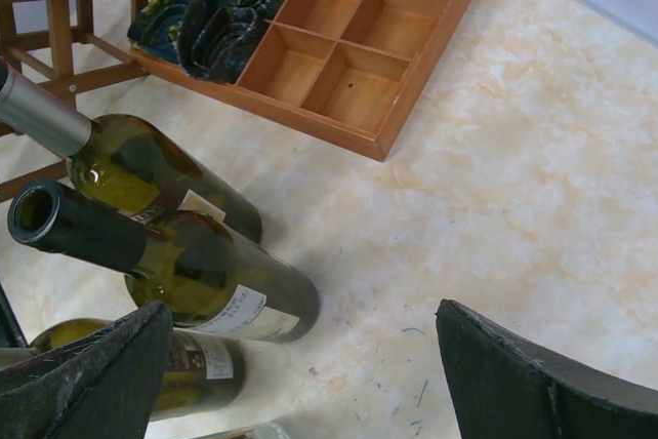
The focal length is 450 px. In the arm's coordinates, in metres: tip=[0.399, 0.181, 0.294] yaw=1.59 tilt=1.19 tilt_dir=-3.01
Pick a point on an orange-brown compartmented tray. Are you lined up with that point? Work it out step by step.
Orange-brown compartmented tray: pixel (335, 76)
Where the gripper would land if lowered straight down: (392, 360)
Offset right in the picture ≈ -0.041 m
Offset up in the picture ≈ 0.289 m
Picture right, in the arm's axes = (cos(yaw), sin(yaw)) = (cos(1.59), sin(1.59)) = (-0.019, 1.000)
Picture up, in the arm's axes = (-sin(yaw), cos(yaw)) = (-1.000, -0.019)
Move = offset right × picture right + offset up × picture up = -0.041 × (-0.019, 1.000) + 0.289 × (-1.000, -0.019) = (-0.288, -0.046) m
Goal = tip + move = (0.399, 0.181) + (-0.288, -0.046) = (0.111, 0.135) m
Length of the move = √((-0.288)² + (-0.046)²) = 0.292 m
Lined up (within 0.02 m)? 0.292 ≥ 0.02, so no
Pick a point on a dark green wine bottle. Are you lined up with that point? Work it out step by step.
Dark green wine bottle: pixel (132, 171)
Where the gripper would land if lowered straight down: (392, 360)
Offset right in the picture ≈ -0.152 m
Offset up in the picture ≈ 0.117 m
Picture right, in the arm's axes = (cos(yaw), sin(yaw)) = (cos(1.59), sin(1.59)) = (-0.019, 1.000)
Picture up, in the arm's axes = (-sin(yaw), cos(yaw)) = (-1.000, -0.019)
Move = offset right × picture right + offset up × picture up = -0.152 × (-0.019, 1.000) + 0.117 × (-1.000, -0.019) = (-0.114, -0.154) m
Goal = tip + move = (0.399, 0.181) + (-0.114, -0.154) = (0.285, 0.027) m
Length of the move = √((-0.114)² + (-0.154)²) = 0.192 m
Lined up (within 0.02 m)? 0.192 ≥ 0.02, so no
